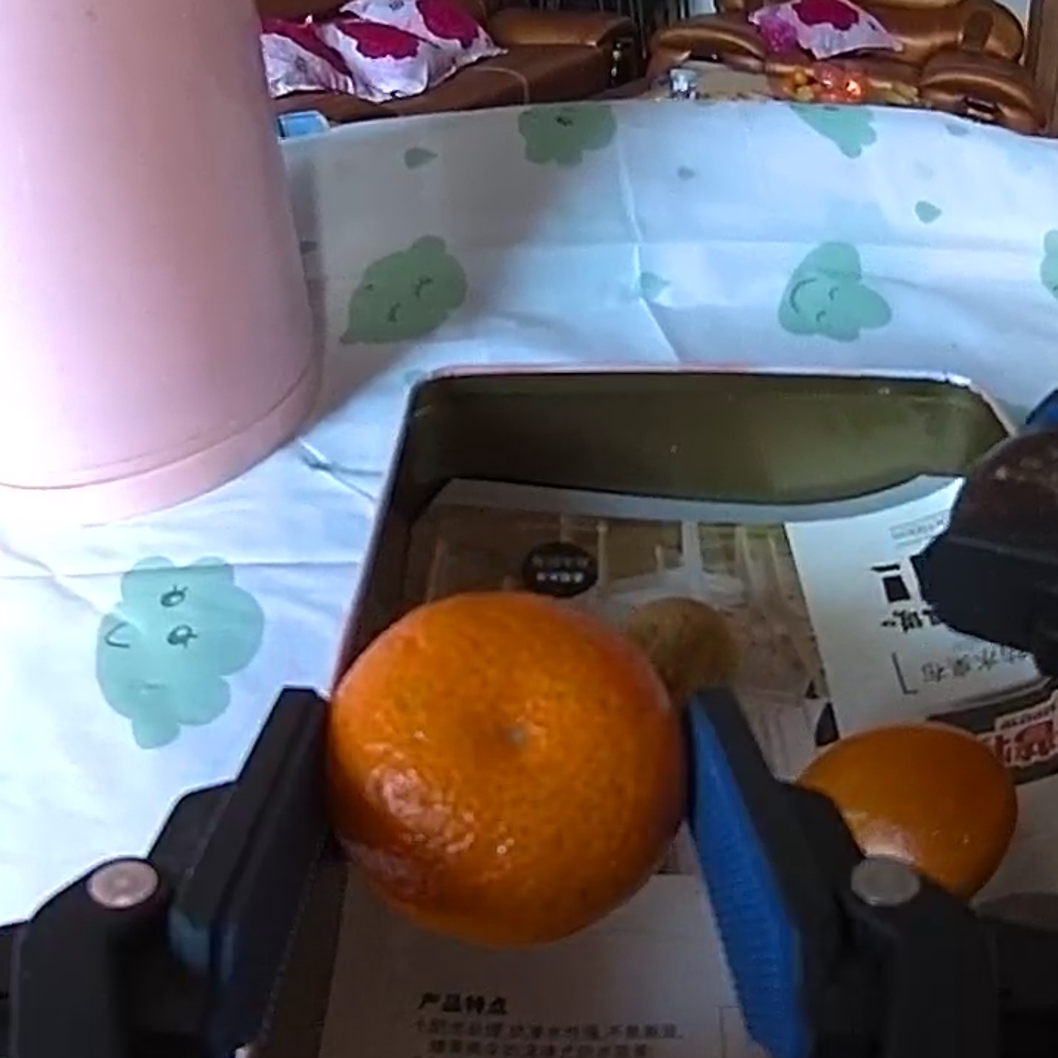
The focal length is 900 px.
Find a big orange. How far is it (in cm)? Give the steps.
Location: (501, 741)
Edges: (329, 769), (682, 769)
Span in pixels = 682 - 329 = 353 px
Actual span: about 4.2 cm
Depth = focal length * actual span / span in pixels = 900 * 4.2 / 353 = 10.7 cm
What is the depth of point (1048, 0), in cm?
309.5
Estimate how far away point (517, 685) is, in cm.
10.4
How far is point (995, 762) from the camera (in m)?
0.136
